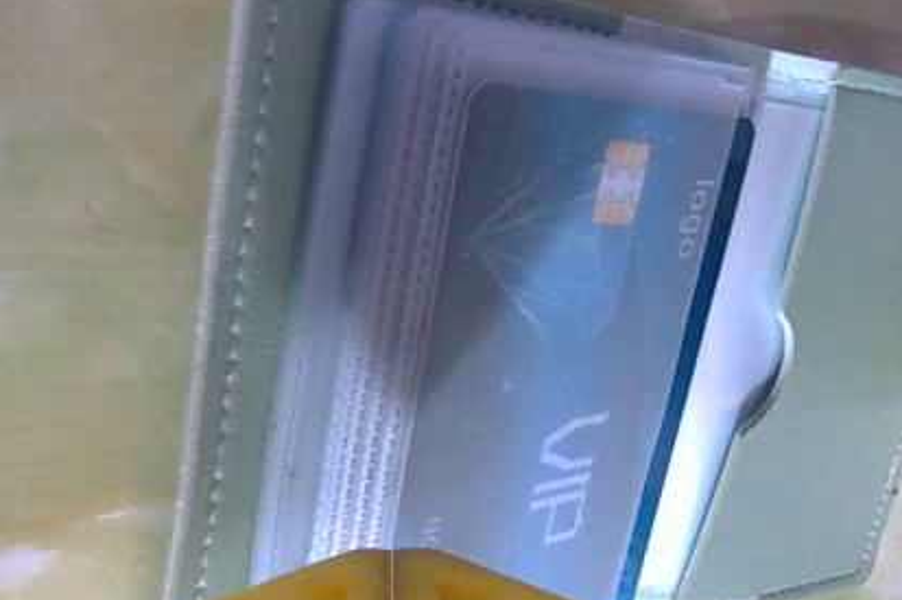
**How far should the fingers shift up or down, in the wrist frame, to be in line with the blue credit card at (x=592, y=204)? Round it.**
A correction of 0.03 m up.

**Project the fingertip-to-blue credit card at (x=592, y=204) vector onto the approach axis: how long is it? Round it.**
That'd be 0.03 m.

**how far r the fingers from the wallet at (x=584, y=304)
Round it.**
It measures 0.04 m.

